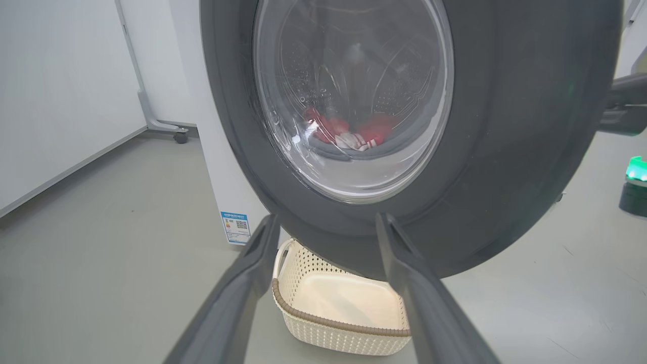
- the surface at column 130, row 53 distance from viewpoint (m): 0.967
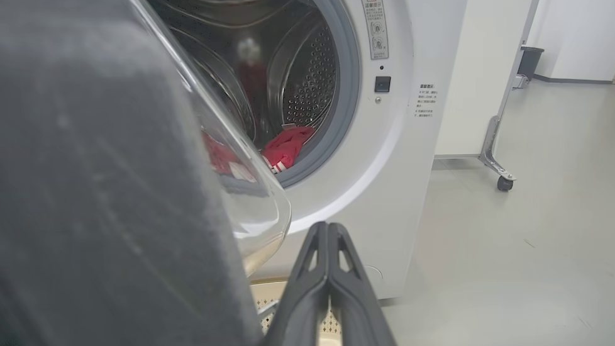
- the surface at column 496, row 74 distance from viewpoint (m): 1.019
